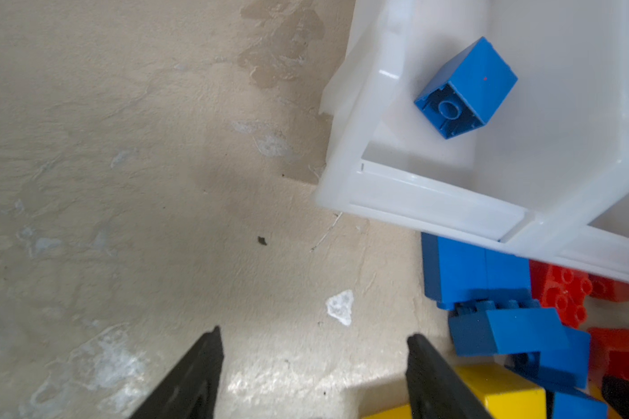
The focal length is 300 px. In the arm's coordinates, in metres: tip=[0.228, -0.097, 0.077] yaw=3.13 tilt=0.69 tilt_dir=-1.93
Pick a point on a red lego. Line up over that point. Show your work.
Red lego: at (560, 285)
Where the gripper would land: (280, 309)
Gap right in the picture ≈ 0.173 m
Gap up in the picture ≈ 0.005 m
Picture right, in the arm's axes = (cos(yaw), sin(yaw)) = (cos(3.13), sin(3.13)) = (-1.000, 0.012)
Picture up, in the arm's axes = (-sin(yaw), cos(yaw)) = (-0.012, -1.000)
Move = gap right × picture right + gap up × picture up = 0.173 × (-1.000, 0.012) + 0.005 × (-0.012, -1.000) = (-0.173, -0.003) m
Goal = tip + move = (0.228, -0.097) + (-0.173, -0.003) = (0.055, -0.100) m
Length of the move = √((-0.173)² + (-0.003)²) = 0.173 m
Already lined up (within 0.02 m)? 0.173 ≥ 0.02, so no
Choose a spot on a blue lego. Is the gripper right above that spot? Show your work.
Blue lego: at (459, 101)
Where the gripper would land: (280, 309)
Gap right in the picture ≈ 0.096 m
Gap up in the picture ≈ 0.104 m
Picture right, in the arm's axes = (cos(yaw), sin(yaw)) = (cos(3.13), sin(3.13)) = (-1.000, 0.012)
Picture up, in the arm's axes = (-sin(yaw), cos(yaw)) = (-0.012, -1.000)
Move = gap right × picture right + gap up × picture up = 0.096 × (-1.000, 0.012) + 0.104 × (-0.012, -1.000) = (-0.097, -0.103) m
Goal = tip + move = (0.228, -0.097) + (-0.097, -0.103) = (0.131, -0.200) m
Length of the move = √((-0.097)² + (-0.103)²) = 0.141 m
Lined up (within 0.02 m)? 0.141 ≥ 0.02, so no
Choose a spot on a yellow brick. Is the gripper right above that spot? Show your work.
Yellow brick: at (513, 397)
Where the gripper would land: (280, 309)
Gap right in the picture ≈ 0.115 m
Gap up in the picture ≈ -0.042 m
Picture right, in the arm's axes = (cos(yaw), sin(yaw)) = (cos(3.13), sin(3.13)) = (-1.000, 0.012)
Picture up, in the arm's axes = (-sin(yaw), cos(yaw)) = (-0.012, -1.000)
Move = gap right × picture right + gap up × picture up = 0.115 × (-1.000, 0.012) + (-0.042) × (-0.012, -1.000) = (-0.114, 0.043) m
Goal = tip + move = (0.228, -0.097) + (-0.114, 0.043) = (0.114, -0.054) m
Length of the move = √((-0.114)² + 0.043²) = 0.122 m
Lined up (within 0.02 m)? 0.122 ≥ 0.02, so no
